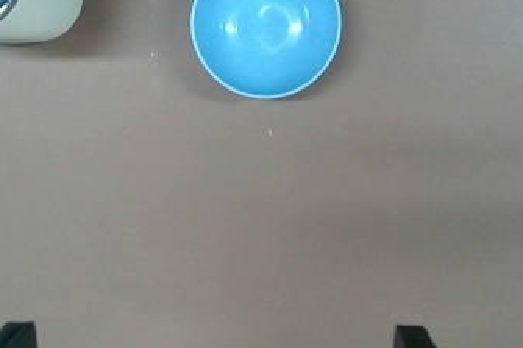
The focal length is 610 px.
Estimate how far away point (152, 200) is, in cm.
59.6
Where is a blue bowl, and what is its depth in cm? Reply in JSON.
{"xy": [267, 13], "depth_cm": 57.7}
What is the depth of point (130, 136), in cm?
59.4
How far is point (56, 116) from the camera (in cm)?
59.1
